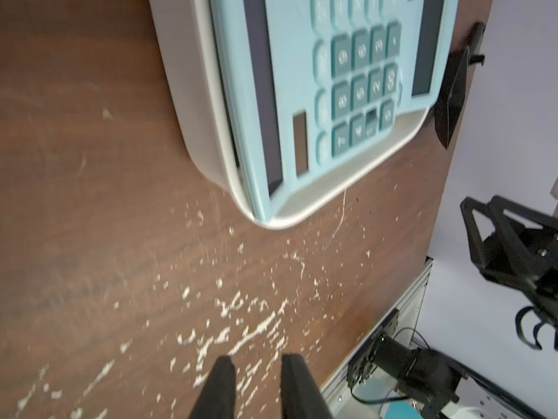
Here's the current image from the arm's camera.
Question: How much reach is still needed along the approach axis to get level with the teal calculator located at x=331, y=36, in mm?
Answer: 102 millimetres ahead.

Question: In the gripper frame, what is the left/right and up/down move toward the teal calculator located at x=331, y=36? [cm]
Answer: It's 3.9 centimetres right and 9.6 centimetres up.

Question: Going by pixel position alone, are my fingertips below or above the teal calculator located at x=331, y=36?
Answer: The fingertips appear below the teal calculator located at x=331, y=36 in the picture.

